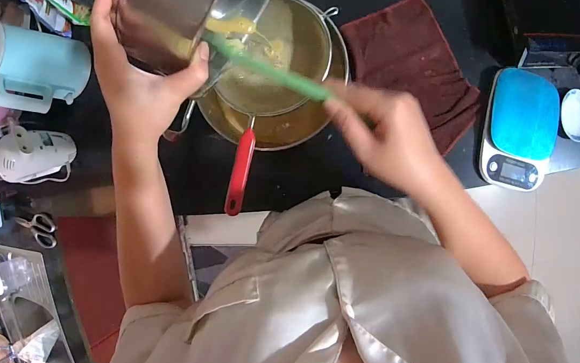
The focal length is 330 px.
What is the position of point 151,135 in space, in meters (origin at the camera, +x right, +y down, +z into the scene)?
(-0.121, -0.039, 0.271)

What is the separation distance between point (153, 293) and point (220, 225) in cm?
112.4

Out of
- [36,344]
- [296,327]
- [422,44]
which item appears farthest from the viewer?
[36,344]

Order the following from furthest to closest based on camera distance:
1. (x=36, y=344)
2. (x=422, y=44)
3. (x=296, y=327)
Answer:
(x=36, y=344) > (x=422, y=44) > (x=296, y=327)

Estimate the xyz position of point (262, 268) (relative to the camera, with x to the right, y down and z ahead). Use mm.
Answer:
(-21, 70, 259)

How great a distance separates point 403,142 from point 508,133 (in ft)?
1.08

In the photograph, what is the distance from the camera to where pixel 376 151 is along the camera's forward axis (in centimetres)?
28.9

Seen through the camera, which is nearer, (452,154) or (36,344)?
(452,154)

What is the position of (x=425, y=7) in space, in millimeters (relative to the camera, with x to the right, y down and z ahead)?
(247, -296, 492)

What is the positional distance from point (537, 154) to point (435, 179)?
0.34 metres

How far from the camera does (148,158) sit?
0.28 metres

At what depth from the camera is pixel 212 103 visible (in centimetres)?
49.3

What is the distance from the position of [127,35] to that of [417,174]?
28.4 centimetres

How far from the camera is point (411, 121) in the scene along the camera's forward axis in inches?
10.96

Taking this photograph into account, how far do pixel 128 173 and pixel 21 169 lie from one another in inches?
19.46

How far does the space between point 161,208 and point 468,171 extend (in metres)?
0.48

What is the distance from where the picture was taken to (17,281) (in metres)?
0.81

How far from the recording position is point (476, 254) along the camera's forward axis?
301 mm

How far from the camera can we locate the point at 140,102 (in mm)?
248

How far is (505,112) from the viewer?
466 millimetres

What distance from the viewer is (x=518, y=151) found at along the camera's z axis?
468 mm
